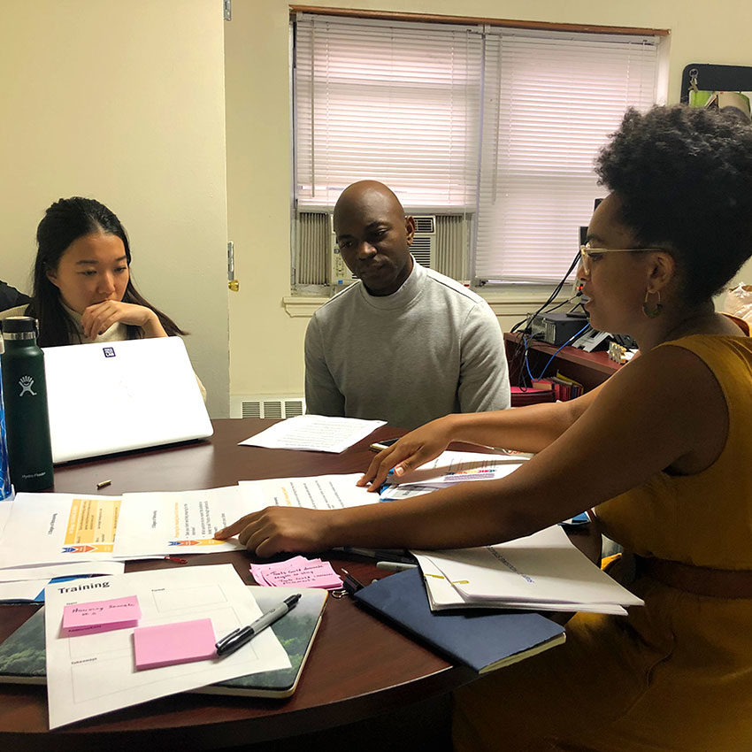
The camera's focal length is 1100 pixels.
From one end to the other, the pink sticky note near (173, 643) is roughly 0.080m.
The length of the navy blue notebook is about 0.222m.
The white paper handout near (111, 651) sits 1.082m from the camera.
